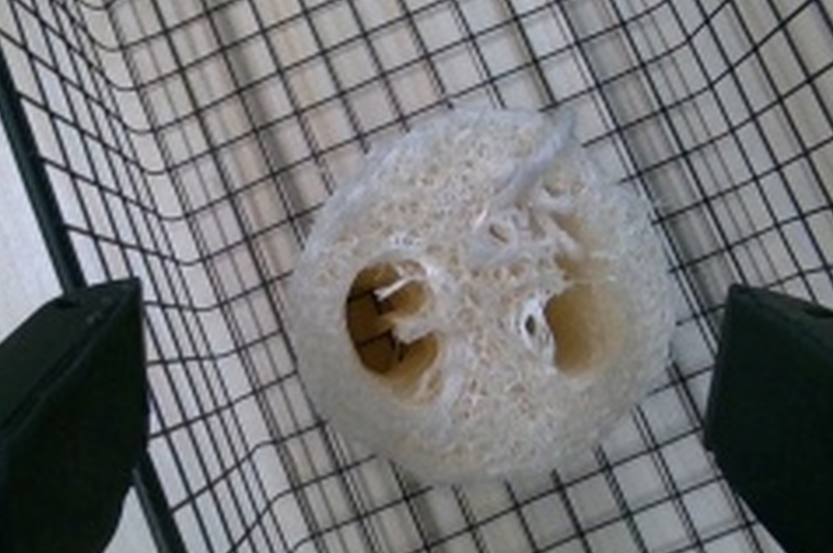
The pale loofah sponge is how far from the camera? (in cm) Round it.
~12 centimeters
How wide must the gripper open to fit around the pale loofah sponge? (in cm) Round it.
~6 centimeters
